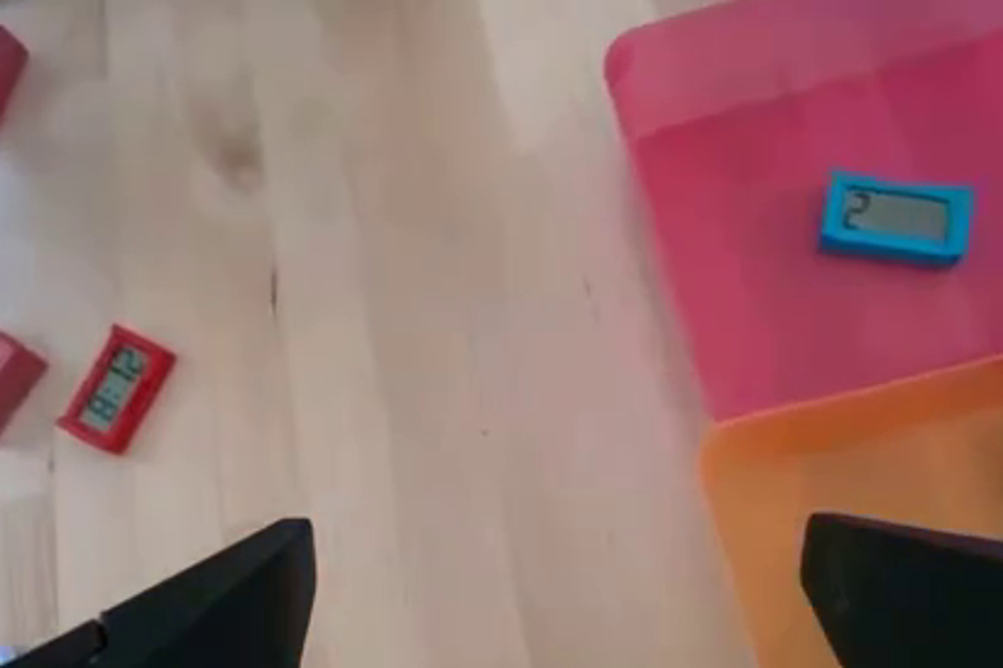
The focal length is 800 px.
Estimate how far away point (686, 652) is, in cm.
34.8
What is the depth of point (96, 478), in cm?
42.3
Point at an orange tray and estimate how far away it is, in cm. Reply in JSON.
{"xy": [894, 453], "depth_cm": 35.2}
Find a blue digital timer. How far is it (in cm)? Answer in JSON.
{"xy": [894, 221], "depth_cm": 36.7}
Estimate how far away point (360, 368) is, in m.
0.412
